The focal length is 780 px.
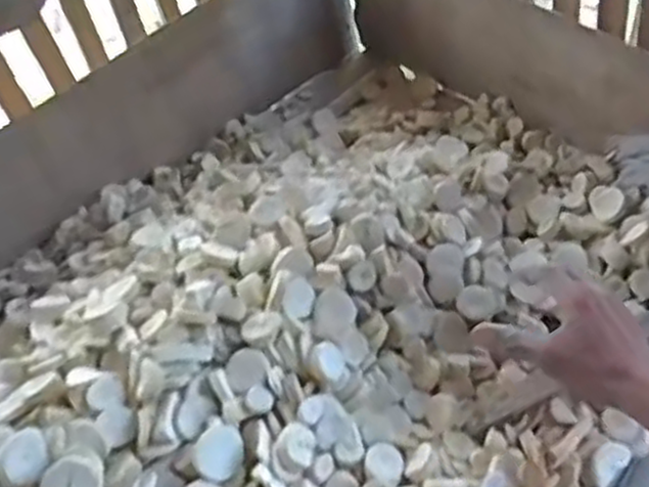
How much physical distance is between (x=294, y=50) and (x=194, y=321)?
49.1 centimetres

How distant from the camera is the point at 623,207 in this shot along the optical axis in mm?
718

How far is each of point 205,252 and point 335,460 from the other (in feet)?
0.67

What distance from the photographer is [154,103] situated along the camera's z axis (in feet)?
3.01

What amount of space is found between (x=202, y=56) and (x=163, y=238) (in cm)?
30.2

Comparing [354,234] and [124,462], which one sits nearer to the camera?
[124,462]

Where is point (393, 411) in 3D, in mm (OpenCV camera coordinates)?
(58, 135, 627)

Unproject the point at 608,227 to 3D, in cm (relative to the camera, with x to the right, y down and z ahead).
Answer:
(27.3, -1.5, 71.7)

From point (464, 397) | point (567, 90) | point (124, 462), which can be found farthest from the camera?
point (567, 90)

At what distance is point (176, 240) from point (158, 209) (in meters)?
0.12

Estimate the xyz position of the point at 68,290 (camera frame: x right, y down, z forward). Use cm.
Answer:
(-21.4, 3.9, 71.3)

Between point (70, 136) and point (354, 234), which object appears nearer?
point (354, 234)

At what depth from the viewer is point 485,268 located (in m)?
0.70

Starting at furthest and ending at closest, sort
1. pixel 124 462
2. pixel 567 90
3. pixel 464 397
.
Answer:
pixel 567 90 → pixel 464 397 → pixel 124 462

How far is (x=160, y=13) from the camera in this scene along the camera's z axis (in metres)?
1.01

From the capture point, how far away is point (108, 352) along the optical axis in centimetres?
62.6

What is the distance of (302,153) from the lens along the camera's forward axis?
0.88m

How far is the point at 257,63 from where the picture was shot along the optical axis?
3.188 ft

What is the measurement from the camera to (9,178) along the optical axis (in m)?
0.85

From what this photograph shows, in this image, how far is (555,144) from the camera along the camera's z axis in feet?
2.79

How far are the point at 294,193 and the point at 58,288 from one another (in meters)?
0.22

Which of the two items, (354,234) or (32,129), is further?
(32,129)

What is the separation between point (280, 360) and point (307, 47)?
0.52 meters
